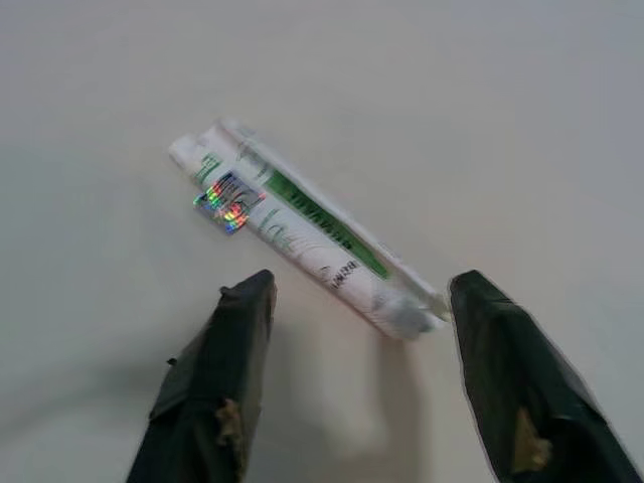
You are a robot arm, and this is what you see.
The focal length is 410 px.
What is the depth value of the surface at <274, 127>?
That's 18.8 cm.
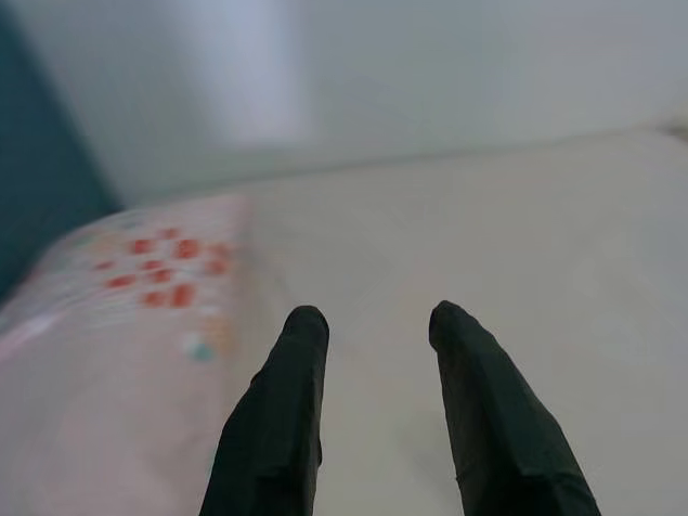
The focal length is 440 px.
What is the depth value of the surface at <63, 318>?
That's 50.4 cm.
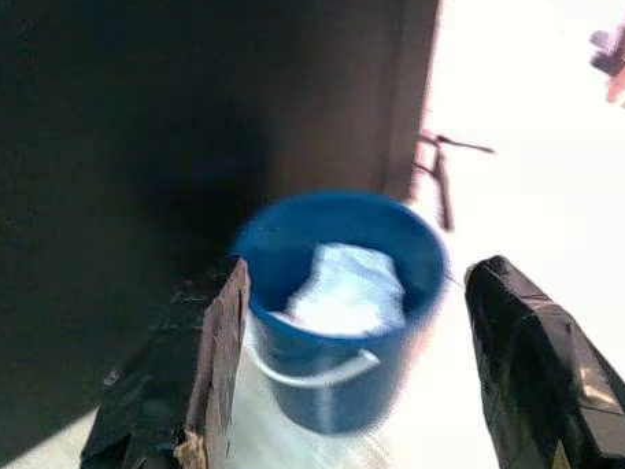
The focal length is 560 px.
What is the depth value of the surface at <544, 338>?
That's 7.7 cm.
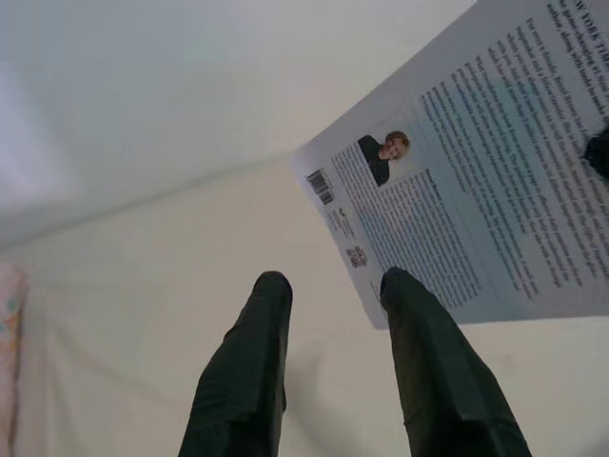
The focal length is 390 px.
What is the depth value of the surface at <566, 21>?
That's 13.5 cm.
